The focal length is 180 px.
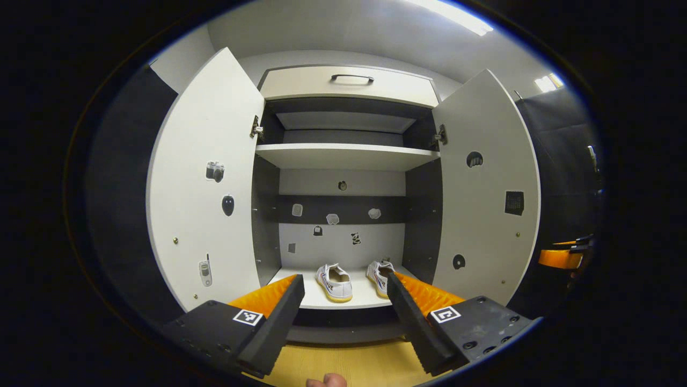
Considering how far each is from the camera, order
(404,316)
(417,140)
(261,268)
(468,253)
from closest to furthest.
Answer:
(404,316)
(468,253)
(261,268)
(417,140)

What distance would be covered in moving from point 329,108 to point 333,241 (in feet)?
1.729

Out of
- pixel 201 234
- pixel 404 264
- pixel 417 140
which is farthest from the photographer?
pixel 404 264

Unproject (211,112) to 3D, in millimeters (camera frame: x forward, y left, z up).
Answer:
(185, 211, 150)

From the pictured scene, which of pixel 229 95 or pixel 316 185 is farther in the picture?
pixel 316 185

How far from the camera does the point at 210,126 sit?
0.194m

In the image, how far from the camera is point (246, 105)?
29.1 cm

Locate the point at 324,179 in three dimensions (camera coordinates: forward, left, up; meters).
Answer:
(0.640, 0.068, 0.063)

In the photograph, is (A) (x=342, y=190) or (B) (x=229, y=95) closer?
(B) (x=229, y=95)

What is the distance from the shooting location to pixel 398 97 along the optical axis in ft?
1.289

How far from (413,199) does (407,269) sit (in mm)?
299

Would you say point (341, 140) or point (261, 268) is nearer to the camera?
point (261, 268)

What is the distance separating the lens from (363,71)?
392 millimetres

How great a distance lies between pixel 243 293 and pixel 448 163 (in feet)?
1.895

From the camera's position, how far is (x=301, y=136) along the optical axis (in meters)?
0.633

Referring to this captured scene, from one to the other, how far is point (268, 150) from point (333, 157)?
18.7 centimetres

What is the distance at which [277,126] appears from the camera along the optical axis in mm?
534

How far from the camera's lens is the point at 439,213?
398mm

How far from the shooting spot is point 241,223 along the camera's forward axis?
31.5 centimetres

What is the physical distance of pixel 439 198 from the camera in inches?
15.63

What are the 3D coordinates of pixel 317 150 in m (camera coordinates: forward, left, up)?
(0.415, 0.063, 0.126)

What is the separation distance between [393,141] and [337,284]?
625mm

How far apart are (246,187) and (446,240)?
0.487m
